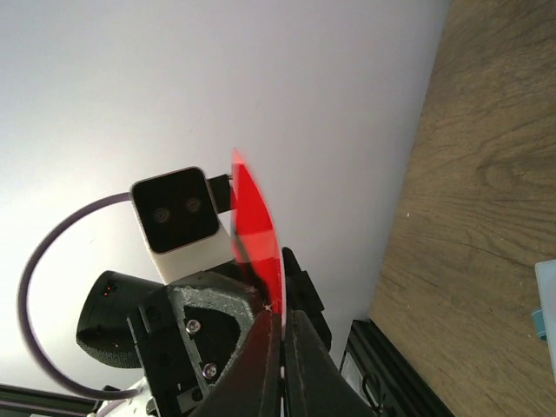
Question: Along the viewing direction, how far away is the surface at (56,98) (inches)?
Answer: Roughly 24.5 inches from the viewpoint.

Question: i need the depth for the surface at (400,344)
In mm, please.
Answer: Around 512 millimeters.

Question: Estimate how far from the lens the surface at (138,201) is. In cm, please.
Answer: I'd estimate 18.3 centimeters.

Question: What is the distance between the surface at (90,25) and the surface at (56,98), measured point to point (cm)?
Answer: Somewhere around 14.7 centimeters.

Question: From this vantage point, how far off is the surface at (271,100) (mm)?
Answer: The depth is 665 millimeters.

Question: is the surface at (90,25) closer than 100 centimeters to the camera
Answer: Yes

